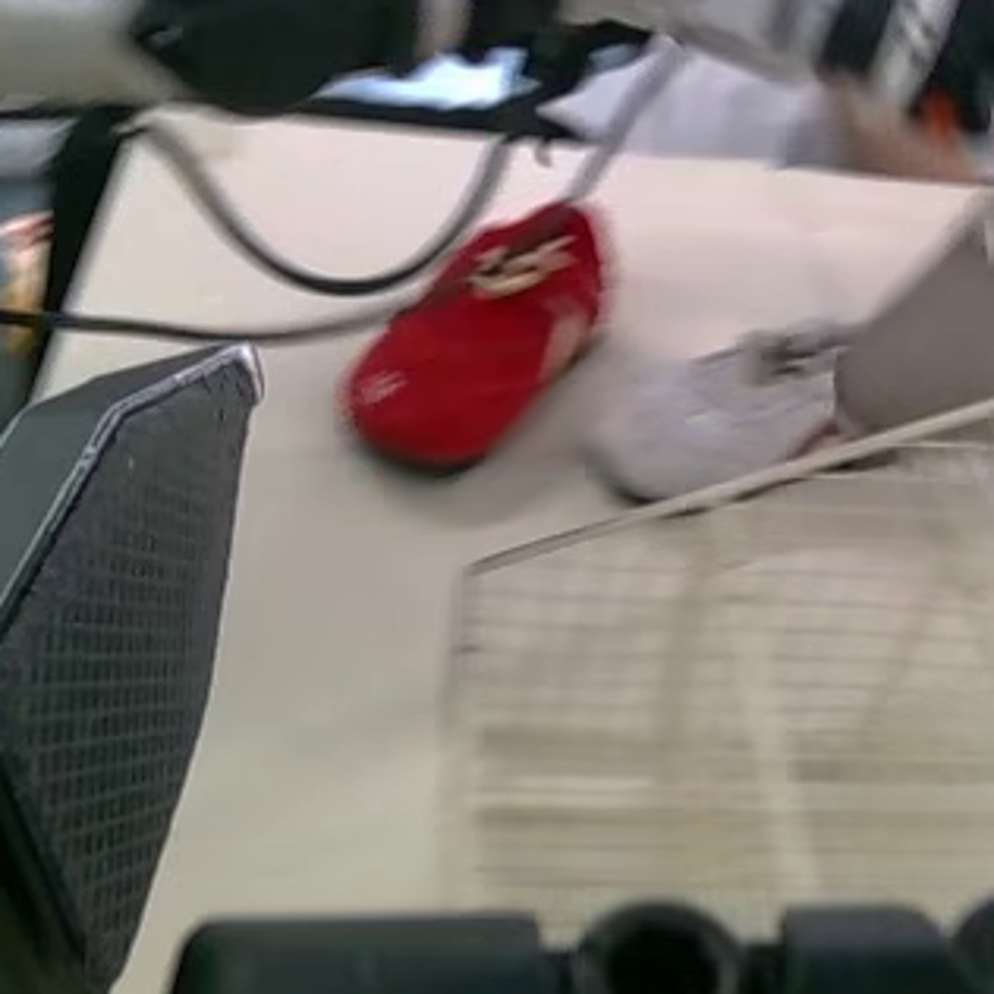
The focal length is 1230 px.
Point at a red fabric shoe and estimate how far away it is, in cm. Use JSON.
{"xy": [454, 372], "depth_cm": 50.5}
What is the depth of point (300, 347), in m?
0.552
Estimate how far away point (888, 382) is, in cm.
49.9
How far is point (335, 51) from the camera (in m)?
0.343
